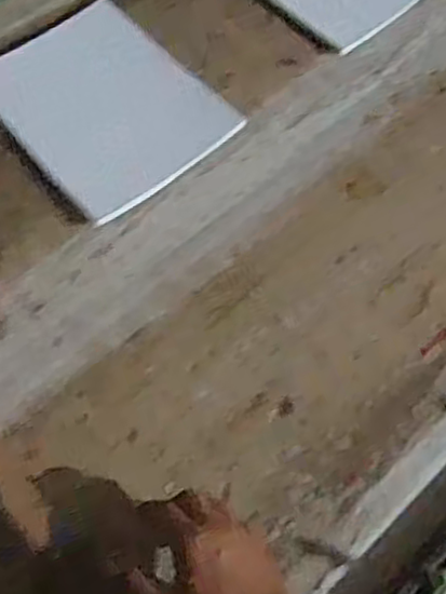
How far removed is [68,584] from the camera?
2.027 ft

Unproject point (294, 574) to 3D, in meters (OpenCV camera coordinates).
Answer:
(0.060, 0.236, 0.682)

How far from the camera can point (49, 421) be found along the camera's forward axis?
706 mm

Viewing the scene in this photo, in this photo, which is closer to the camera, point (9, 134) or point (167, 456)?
point (167, 456)

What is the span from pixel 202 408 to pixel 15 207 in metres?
0.302

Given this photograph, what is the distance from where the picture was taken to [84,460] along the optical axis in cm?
69.7

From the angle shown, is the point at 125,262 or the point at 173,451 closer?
the point at 173,451

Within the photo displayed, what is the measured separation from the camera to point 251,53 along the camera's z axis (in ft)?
3.009

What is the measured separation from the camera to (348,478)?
2.353ft

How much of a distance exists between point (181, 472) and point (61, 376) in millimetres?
148

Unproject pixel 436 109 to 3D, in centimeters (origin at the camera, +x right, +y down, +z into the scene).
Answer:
(26.1, -23.0, 92.6)

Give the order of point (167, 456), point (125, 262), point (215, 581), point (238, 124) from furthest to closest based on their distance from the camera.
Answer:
point (238, 124), point (125, 262), point (167, 456), point (215, 581)

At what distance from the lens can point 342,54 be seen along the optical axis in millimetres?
927

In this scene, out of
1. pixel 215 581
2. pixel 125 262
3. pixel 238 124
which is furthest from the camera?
pixel 238 124

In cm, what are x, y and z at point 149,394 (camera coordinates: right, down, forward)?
(-7.1, 9.2, 73.1)

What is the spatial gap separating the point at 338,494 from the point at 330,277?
22.8 centimetres

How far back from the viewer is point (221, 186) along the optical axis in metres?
0.863

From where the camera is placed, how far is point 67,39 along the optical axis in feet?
2.826

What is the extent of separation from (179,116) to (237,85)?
0.282 ft

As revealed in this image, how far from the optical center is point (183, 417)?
723mm

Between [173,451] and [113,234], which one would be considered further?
[113,234]

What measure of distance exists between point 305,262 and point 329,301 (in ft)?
0.177

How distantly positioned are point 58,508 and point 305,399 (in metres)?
0.249
